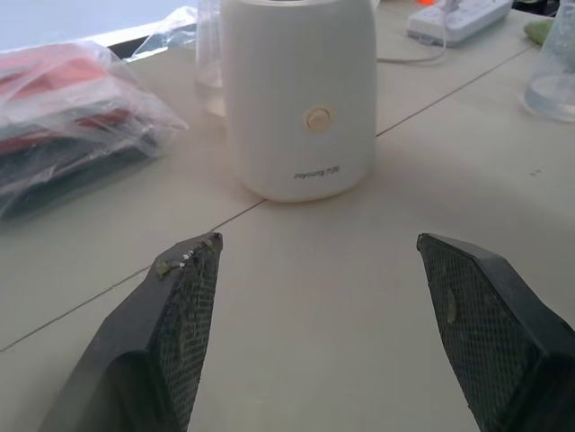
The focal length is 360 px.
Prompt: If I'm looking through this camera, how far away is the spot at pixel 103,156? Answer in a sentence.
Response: The photo places the spot at pixel 103,156 at a depth of 341 millimeters.

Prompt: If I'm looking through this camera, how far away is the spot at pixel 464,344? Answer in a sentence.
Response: The photo places the spot at pixel 464,344 at a depth of 76 millimeters.

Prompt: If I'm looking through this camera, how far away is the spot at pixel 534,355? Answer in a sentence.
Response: The photo places the spot at pixel 534,355 at a depth of 56 millimeters.

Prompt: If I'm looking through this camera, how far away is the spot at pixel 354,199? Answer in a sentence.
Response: The photo places the spot at pixel 354,199 at a depth of 308 millimeters.

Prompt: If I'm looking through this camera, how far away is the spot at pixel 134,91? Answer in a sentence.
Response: The photo places the spot at pixel 134,91 at a depth of 367 millimeters.

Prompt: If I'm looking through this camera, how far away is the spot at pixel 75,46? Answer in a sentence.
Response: The photo places the spot at pixel 75,46 at a depth of 439 millimeters.

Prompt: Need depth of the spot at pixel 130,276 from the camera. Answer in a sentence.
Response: The camera is separated from the spot at pixel 130,276 by 265 millimeters.

